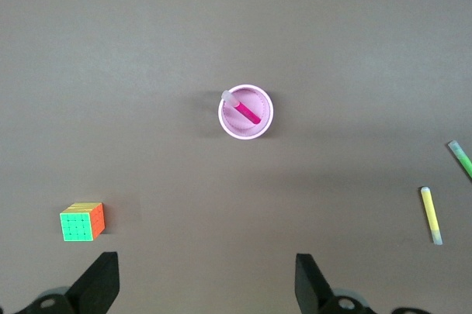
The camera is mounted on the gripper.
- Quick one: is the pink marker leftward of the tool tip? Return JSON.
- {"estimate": false}
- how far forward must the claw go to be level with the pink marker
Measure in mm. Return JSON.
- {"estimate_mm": 323}
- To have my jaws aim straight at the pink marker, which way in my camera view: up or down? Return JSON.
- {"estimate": "up"}
